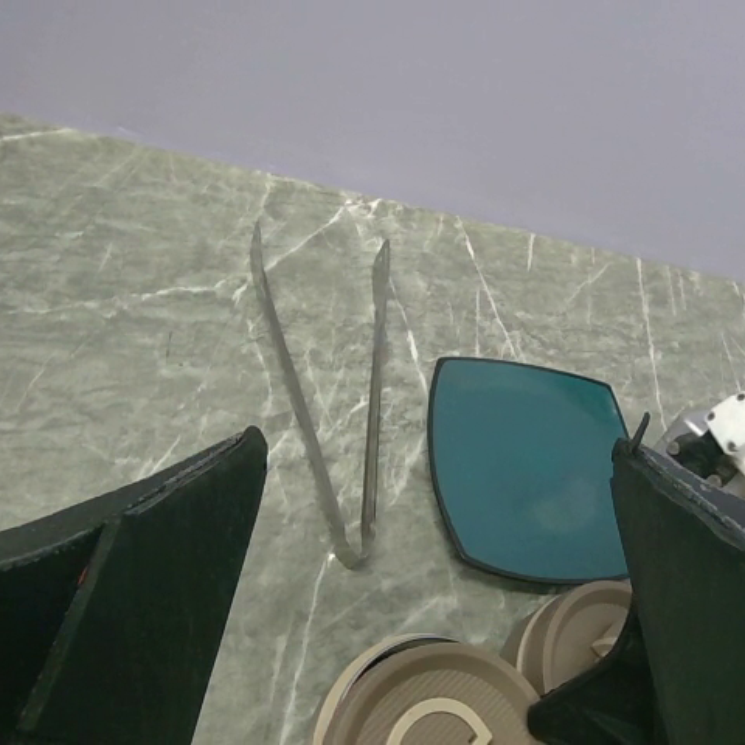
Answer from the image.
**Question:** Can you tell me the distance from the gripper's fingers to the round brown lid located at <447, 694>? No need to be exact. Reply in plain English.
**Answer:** I estimate 20 cm.

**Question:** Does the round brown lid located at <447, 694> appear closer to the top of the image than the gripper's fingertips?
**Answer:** No.

